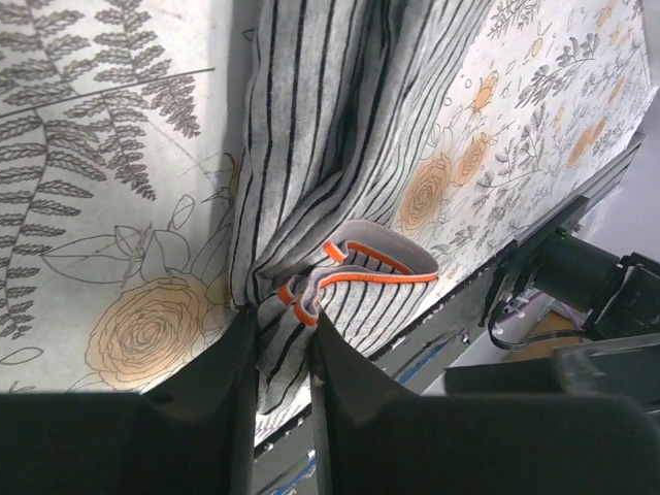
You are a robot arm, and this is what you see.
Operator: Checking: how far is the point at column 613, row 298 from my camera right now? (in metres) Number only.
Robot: 0.412
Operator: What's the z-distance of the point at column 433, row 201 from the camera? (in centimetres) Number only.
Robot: 23.4
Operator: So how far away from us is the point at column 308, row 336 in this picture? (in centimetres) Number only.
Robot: 13.1
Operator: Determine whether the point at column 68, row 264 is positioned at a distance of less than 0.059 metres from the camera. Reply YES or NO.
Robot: NO
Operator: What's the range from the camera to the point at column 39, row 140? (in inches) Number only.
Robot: 3.2
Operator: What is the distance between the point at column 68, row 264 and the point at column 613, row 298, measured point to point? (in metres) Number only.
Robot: 0.444
